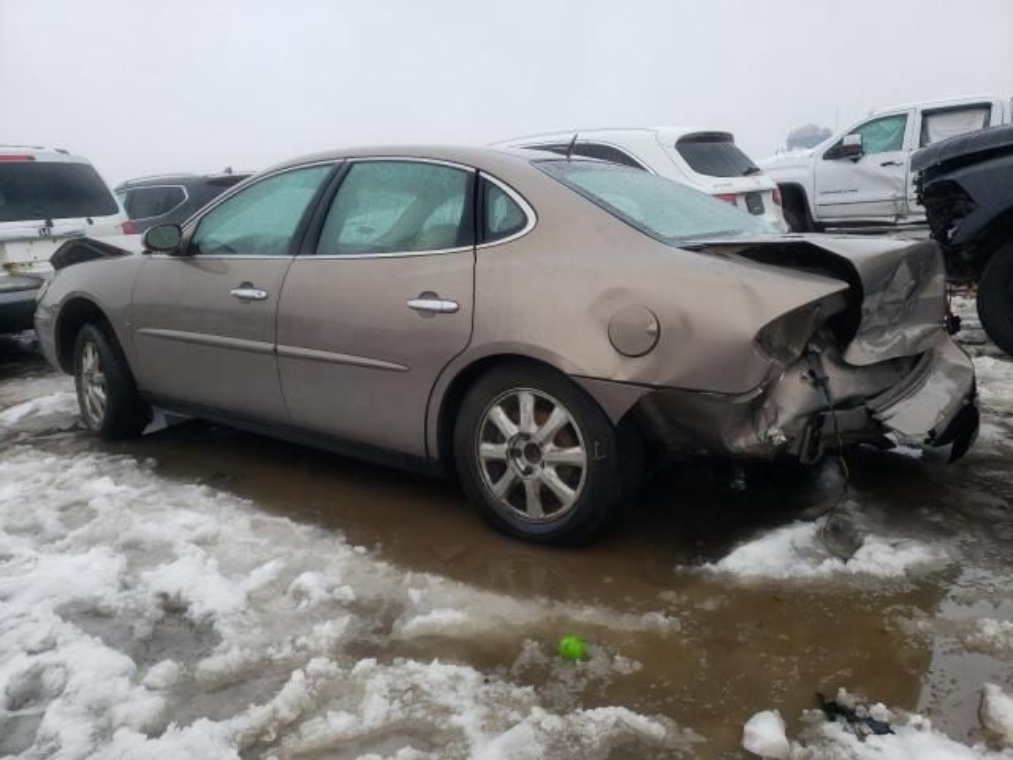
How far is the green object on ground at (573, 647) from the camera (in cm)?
260.0
